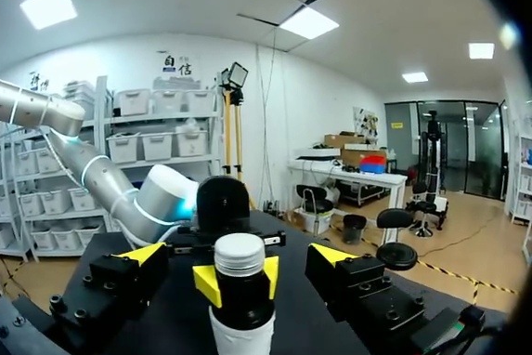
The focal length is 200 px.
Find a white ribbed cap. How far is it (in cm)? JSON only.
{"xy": [240, 255], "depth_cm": 13.4}
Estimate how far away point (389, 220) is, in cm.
100.2
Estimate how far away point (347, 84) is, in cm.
336.2
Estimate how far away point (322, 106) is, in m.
3.057
